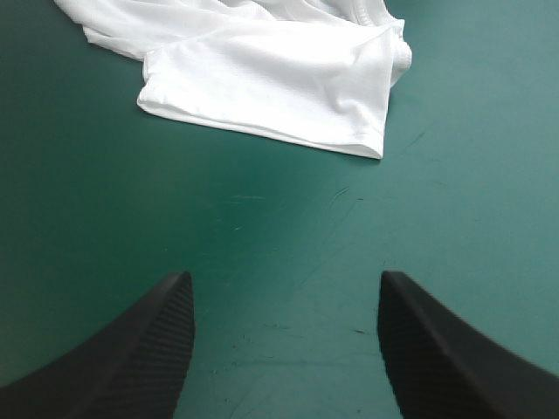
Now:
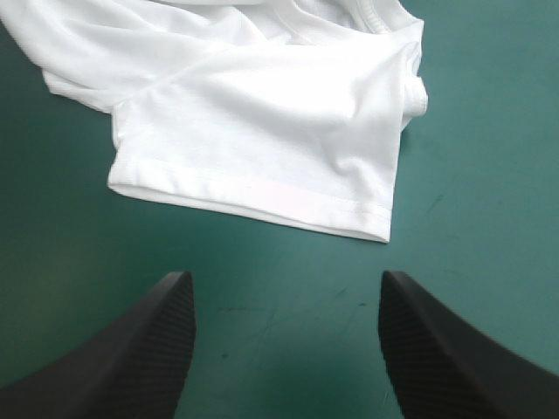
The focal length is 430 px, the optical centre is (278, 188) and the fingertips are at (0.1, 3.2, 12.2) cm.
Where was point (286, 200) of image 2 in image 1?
[295, 126]
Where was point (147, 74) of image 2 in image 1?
[177, 34]
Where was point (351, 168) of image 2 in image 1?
[350, 106]
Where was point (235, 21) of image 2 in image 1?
[253, 8]
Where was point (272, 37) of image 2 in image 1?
[283, 20]
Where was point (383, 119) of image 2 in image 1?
[377, 65]
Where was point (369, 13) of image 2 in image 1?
[361, 12]
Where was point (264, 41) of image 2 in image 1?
[277, 21]
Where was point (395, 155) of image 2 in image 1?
[386, 97]
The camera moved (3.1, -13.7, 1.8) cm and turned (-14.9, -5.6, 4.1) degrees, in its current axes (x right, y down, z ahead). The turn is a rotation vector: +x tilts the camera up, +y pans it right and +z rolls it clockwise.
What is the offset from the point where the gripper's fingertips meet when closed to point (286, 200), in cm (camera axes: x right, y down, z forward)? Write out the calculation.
In image 1: (295, 126)
Lens distortion: small
With the camera's turn undone = (295, 126) rotated by (14.9, 5.6, -4.1) degrees = (331, 1)
Shift in y = 1 - 200 = -199 px
Pixels from centre = 1 - 188 = -187 px
Depth = (focal length × move down - pixels from centre × move ahead) / shift = (430 × (-13.7) - (-187) × 1.8) / (-199) = (-5891 - (-336.6)) / (-199) = -5554.4 / (-199) = 27.9 cm
Right of the camera = (x - centre x) × depth / focal length = (286 - 278) × 27.9 / 430 = 0.5 cm
Down from the camera = (y - centre y) × depth / focal length = (200 - 188) × 27.9 / 430 = 0.8 cm
Offset = (right, down, depth) - fingertips = (0.5, 0.8, 27.9) - (0.1, 3.2, 12.2) = (0.4, -2.4, 15.7) cm
Between the fingers? no
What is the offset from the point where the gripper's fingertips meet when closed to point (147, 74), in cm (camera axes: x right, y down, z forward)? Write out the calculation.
In image 1: (177, 34)
Lens distortion: small
With the camera's turn undone = (177, 34) rotated by (14.9, 5.6, -4.1) degrees = (194, -96)
Shift in y = -96 - 74 = -170 px
Pixels from centre = -96 - 188 = -284 px
Depth = (focal length × move down - pixels from centre × move ahead) / shift = (430 × (-13.7) - (-284) × 1.8) / (-170) = (-5891 - (-511.2)) / (-170) = -5379.8 / (-170) = 31.6 cm
Right of the camera = (x - centre x) × depth / focal length = (147 - 278) × 31.6 / 430 = -9.6 cm
Down from the camera = (y - centre y) × depth / focal length = (74 - 188) × 31.6 / 430 = -8.4 cm
Offset = (right, down, depth) - fingertips = (-9.6, -8.4, 31.6) - (0.1, 3.2, 12.2) = (-9.7, -11.6, 19.4) cm
Between the fingers? no
